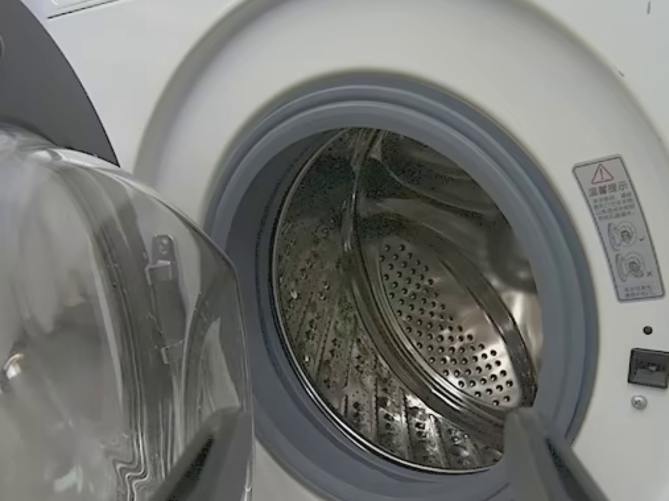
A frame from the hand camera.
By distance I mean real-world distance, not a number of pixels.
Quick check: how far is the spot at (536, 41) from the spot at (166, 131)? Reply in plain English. From the spot at (536, 41) to the spot at (166, 131) it is 31.7 cm.
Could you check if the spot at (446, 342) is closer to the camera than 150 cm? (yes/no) yes
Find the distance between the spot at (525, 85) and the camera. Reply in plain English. The depth at the spot at (525, 85) is 39.2 cm.
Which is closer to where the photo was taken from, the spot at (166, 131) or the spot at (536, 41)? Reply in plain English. The nearer to the camera, of the spot at (166, 131) and the spot at (536, 41), is the spot at (536, 41).
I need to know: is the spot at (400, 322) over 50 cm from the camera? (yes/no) yes
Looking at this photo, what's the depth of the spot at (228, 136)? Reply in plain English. Seen from the camera, the spot at (228, 136) lies at a depth of 53.8 cm.
